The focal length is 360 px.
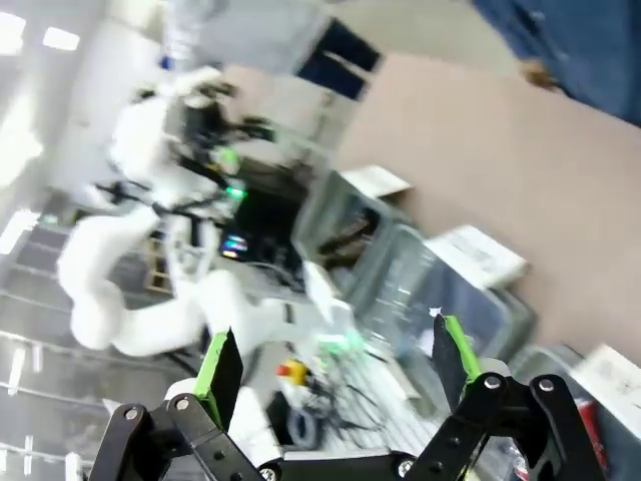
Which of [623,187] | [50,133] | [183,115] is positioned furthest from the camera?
[50,133]

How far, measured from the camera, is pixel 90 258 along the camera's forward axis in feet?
2.46

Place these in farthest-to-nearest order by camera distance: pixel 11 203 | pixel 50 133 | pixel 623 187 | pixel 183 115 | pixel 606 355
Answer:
1. pixel 50 133
2. pixel 11 203
3. pixel 183 115
4. pixel 623 187
5. pixel 606 355

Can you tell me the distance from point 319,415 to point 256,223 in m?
1.23

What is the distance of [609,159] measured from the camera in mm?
420

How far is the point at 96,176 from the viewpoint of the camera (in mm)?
4849

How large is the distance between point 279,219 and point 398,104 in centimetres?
128.4

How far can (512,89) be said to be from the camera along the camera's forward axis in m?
0.59

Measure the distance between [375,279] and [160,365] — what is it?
11.418ft

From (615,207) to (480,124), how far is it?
319mm

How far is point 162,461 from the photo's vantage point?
9.4 cm

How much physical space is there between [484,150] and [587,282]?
0.31 m

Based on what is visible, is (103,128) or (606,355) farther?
(103,128)

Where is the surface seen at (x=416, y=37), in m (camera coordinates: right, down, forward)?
(0.637, -1.407, 2.111)

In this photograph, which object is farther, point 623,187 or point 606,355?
point 623,187

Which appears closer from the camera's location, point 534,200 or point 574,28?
point 574,28

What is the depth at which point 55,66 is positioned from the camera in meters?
2.97

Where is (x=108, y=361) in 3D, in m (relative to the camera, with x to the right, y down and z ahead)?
(-2.117, 1.131, 3.091)

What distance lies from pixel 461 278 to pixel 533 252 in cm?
13.9

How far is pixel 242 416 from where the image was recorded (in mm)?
1155

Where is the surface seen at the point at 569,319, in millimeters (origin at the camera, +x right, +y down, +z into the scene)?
(359, 103, 436)

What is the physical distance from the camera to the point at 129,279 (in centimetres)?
420.2

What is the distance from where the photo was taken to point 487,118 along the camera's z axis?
0.63 m
